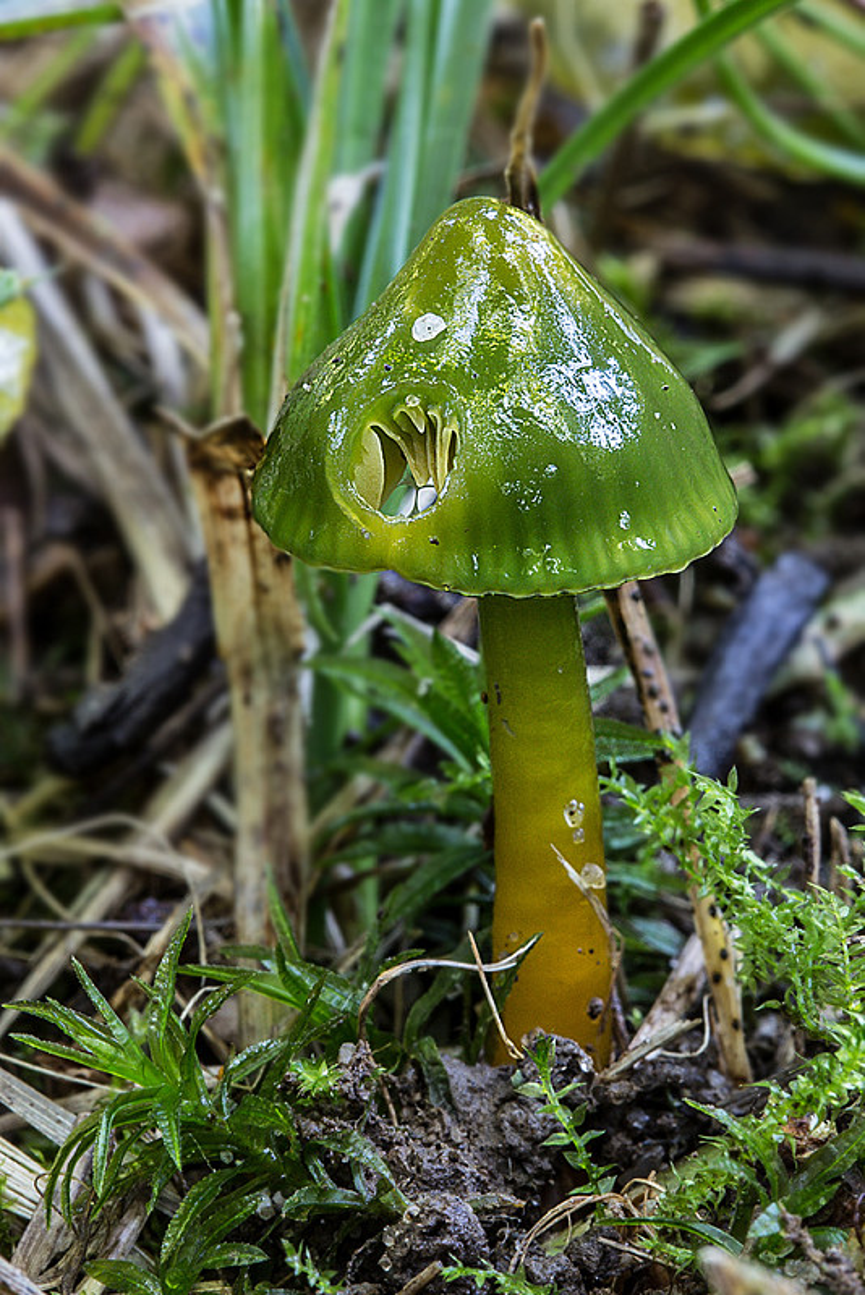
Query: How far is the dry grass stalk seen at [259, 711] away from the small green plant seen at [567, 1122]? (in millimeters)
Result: 38 millimeters.
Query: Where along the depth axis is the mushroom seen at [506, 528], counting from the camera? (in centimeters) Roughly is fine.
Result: 8 centimeters.
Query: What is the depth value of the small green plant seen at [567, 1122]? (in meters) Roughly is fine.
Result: 0.09 meters.
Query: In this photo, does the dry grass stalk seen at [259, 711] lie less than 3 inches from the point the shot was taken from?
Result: No.
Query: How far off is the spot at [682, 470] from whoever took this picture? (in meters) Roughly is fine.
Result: 0.09 meters.
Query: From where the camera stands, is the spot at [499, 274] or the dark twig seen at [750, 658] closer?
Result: The spot at [499, 274].
